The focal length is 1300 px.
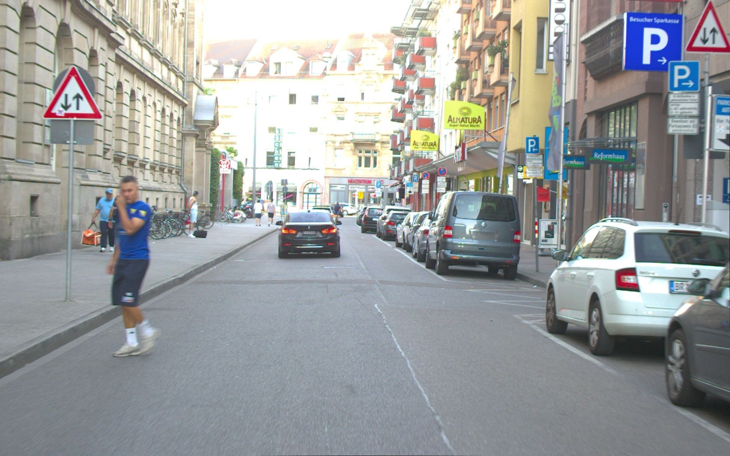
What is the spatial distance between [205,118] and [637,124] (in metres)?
41.6

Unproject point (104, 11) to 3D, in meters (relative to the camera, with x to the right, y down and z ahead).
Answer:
(-7.24, -5.91, 36.59)

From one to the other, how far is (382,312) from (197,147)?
53.8m

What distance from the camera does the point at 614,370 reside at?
494 inches

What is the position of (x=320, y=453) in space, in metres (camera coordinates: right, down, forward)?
(-0.26, 1.39, 7.94)

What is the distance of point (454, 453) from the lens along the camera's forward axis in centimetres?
802

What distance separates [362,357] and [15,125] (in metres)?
16.9

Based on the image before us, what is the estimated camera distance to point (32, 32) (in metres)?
30.4

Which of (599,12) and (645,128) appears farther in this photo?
(599,12)

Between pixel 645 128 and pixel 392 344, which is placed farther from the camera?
pixel 645 128

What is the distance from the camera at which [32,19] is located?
30258mm

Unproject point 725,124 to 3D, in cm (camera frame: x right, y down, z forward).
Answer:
(479, -130, 1721)

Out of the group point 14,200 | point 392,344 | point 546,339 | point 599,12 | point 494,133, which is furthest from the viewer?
point 494,133

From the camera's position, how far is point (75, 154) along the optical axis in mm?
35393

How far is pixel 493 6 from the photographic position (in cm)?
5943

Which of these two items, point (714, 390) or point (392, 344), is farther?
point (392, 344)

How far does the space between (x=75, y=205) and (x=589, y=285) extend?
22913 millimetres

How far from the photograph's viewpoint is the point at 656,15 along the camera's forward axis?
27.2 meters

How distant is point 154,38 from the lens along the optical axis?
54.3 m

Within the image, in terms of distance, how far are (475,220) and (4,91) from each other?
10751 millimetres

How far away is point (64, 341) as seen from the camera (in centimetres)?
1359

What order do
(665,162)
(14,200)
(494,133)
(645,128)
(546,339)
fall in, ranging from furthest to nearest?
(494,133) > (645,128) > (665,162) > (14,200) > (546,339)

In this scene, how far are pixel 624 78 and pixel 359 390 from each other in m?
24.1
